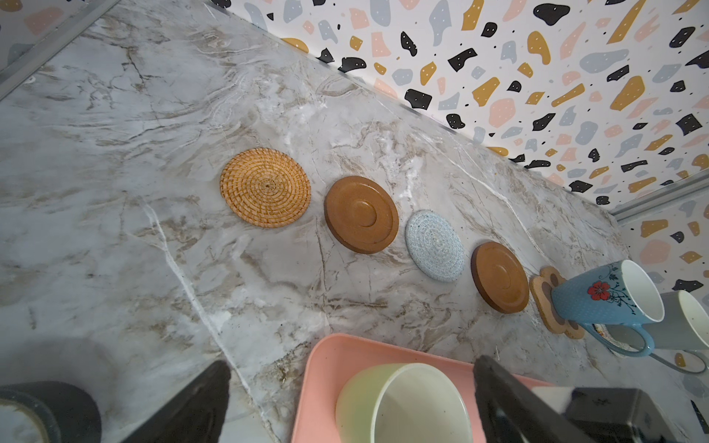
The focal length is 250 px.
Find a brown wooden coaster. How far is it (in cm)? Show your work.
Pixel: (360, 208)
Opposite edges: (332, 186), (389, 243)
Size in pixels = √((389 − 332)² + (243 − 186)²) = 81 px
Physical size ≈ 10.7 cm
Distance = focal length × physical size ÷ size in pixels = 250 × 10.7 ÷ 81 = 33.0 cm
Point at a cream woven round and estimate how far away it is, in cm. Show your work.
Pixel: (264, 183)
Opposite edges: (232, 158), (299, 217)
Size in pixels = √((299 − 232)² + (217 − 158)²) = 89 px
Physical size ≈ 10.6 cm
Distance = focal length × physical size ÷ size in pixels = 250 × 10.6 ÷ 89 = 29.8 cm
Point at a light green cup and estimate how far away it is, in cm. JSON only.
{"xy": [400, 403], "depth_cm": 23.3}
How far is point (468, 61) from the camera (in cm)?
45.5
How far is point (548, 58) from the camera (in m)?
0.433
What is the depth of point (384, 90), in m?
0.516
